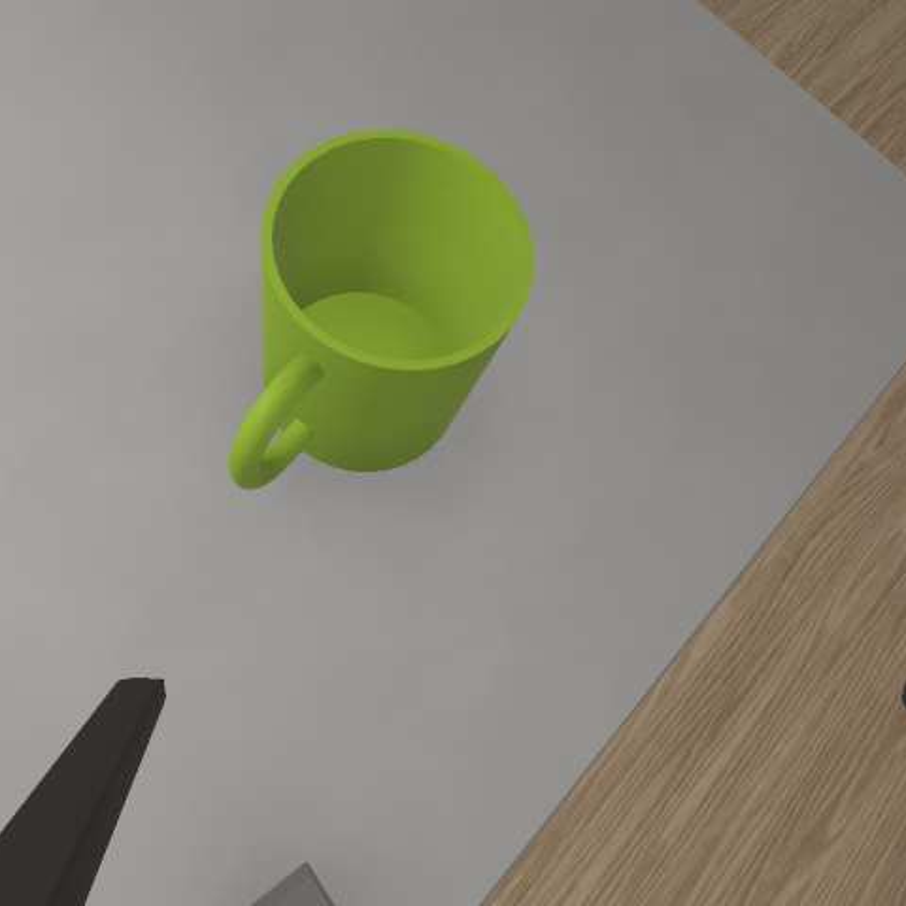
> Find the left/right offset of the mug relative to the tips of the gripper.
1.0 in to the left
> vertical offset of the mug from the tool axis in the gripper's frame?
0.6 in up
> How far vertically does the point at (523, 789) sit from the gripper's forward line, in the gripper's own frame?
5.9 in down
